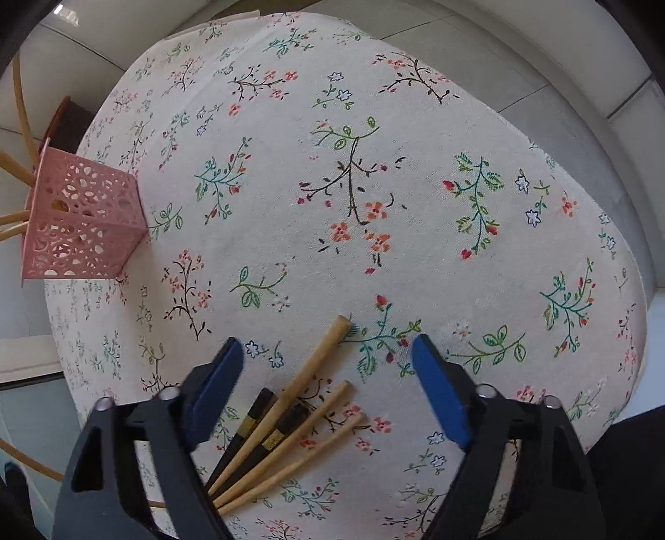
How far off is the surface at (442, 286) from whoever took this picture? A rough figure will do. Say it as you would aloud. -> Eleven centimetres.
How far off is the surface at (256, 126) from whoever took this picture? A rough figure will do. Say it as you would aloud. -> Fourteen centimetres.
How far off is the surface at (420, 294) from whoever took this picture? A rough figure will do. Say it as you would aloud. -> Eleven centimetres.
